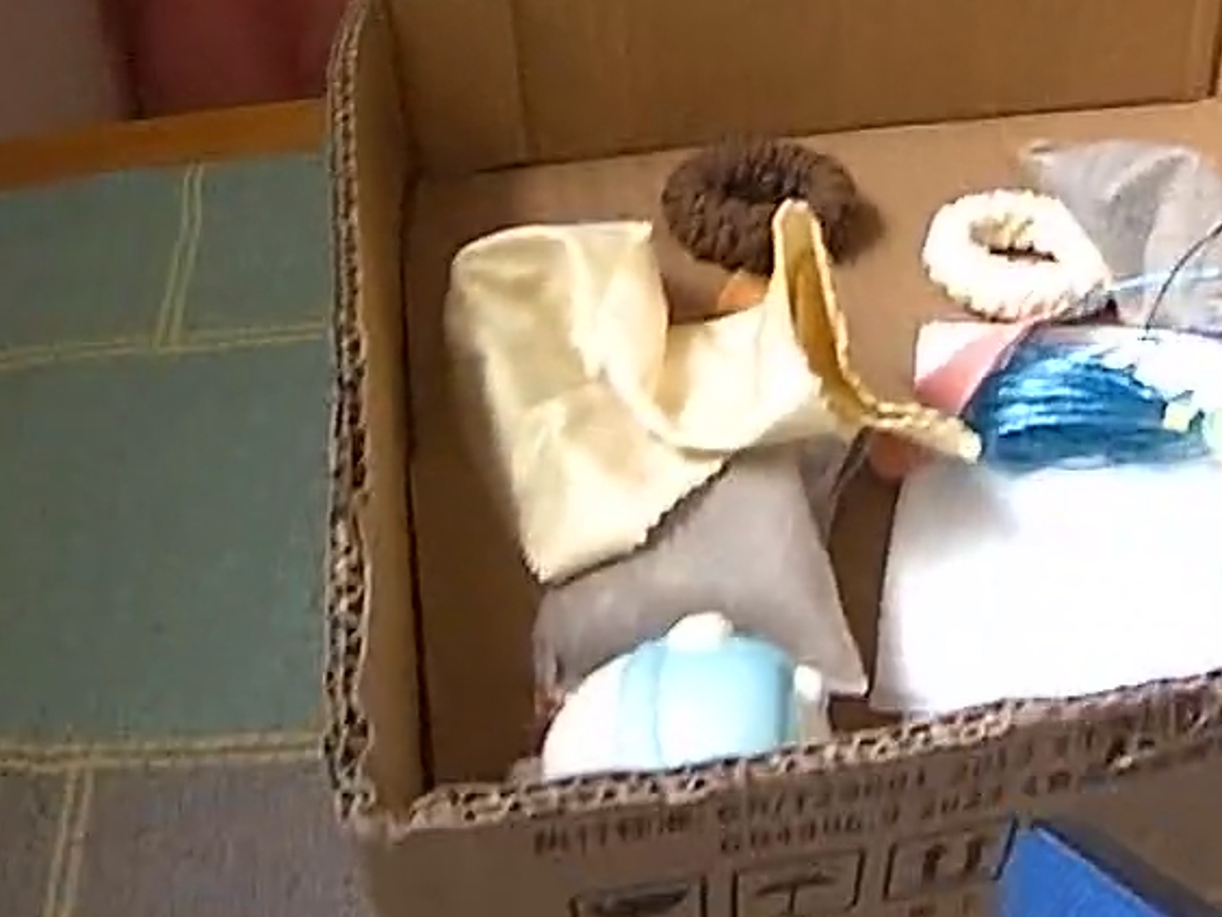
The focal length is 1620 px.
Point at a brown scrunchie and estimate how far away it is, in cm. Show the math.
Location: (718, 198)
Opposite edges: (664, 215), (858, 197)
Apparent size = √((858 − 664)² + (215 − 197)²) = 195 px
True size ≈ 4.8 cm
Distance = focal length × true size ÷ apparent size = 1620 × 4.8 ÷ 195 = 39.9 cm
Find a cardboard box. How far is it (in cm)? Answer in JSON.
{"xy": [490, 100], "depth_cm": 41.9}
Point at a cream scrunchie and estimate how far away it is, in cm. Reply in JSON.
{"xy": [1008, 256], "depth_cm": 38.4}
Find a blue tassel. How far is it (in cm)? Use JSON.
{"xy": [1056, 404], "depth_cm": 30.8}
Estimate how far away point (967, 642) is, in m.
0.293
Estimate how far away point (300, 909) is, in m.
0.293
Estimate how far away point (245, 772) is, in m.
0.317
